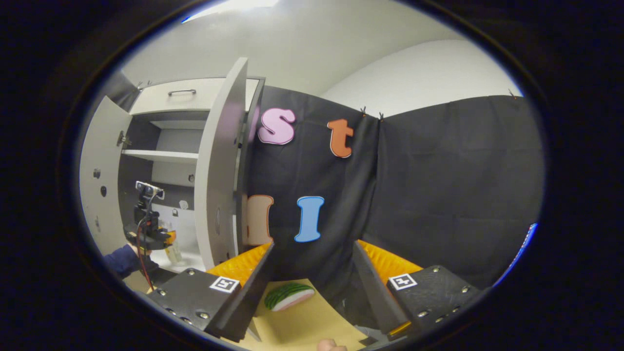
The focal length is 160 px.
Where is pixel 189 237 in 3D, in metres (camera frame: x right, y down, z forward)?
(-0.578, 0.309, 0.518)

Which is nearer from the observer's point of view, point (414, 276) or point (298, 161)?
point (414, 276)

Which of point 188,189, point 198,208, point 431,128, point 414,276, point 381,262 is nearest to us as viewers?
point 414,276

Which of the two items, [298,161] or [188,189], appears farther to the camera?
[298,161]

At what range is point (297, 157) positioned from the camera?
807mm

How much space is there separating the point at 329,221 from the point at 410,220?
0.45 metres

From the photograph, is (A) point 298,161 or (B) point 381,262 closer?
(B) point 381,262

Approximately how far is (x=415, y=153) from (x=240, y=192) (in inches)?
33.72

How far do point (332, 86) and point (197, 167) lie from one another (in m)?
2.23

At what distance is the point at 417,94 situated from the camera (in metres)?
0.81

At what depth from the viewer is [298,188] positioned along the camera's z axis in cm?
80.8

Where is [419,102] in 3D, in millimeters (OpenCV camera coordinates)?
(768, -626, 804)

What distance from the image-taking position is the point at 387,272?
82mm

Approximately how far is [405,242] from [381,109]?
1.12 meters

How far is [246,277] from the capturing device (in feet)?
0.26

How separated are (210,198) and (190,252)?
26.93 inches

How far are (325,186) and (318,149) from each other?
234mm

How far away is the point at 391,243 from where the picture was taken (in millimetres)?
720

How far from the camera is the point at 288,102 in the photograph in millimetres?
799

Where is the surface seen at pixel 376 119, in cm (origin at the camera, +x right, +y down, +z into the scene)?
(45.7, -48.8, 99.8)

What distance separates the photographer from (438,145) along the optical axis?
1.993 feet

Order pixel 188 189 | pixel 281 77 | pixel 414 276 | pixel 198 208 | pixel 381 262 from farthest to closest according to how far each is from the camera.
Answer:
pixel 281 77
pixel 188 189
pixel 198 208
pixel 381 262
pixel 414 276

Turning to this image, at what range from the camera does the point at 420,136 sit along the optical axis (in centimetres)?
70.9
